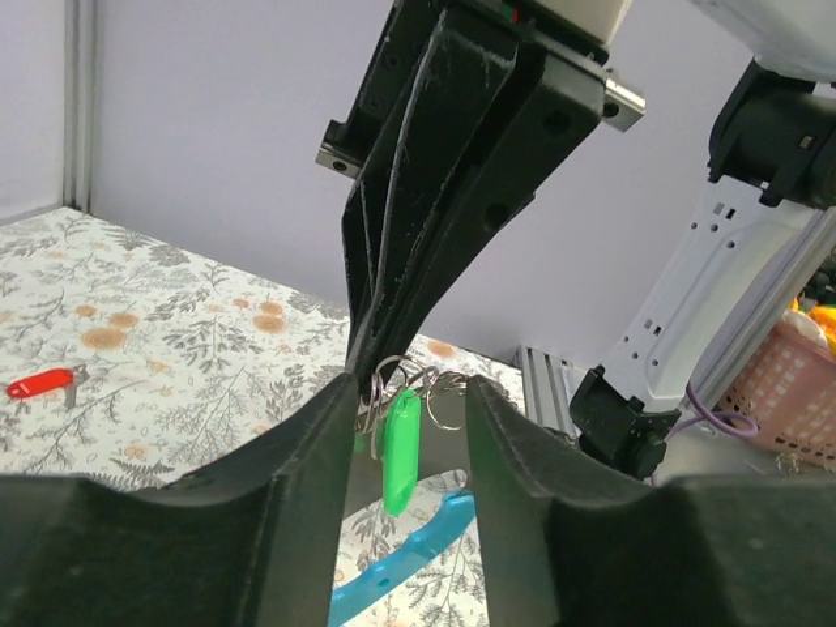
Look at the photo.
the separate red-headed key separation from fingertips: 0.436 m
